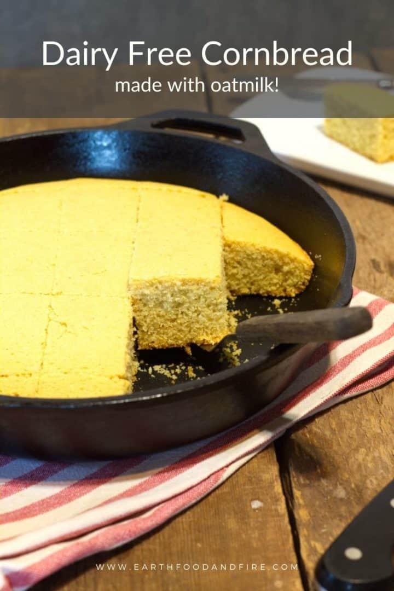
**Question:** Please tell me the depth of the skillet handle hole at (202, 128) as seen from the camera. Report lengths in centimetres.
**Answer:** 91.9 cm.

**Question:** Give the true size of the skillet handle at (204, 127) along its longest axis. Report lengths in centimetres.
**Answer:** 13.4 cm.

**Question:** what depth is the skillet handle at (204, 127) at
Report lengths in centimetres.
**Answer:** 91.5 cm.

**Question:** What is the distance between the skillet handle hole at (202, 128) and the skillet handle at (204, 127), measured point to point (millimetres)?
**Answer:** 5 mm.

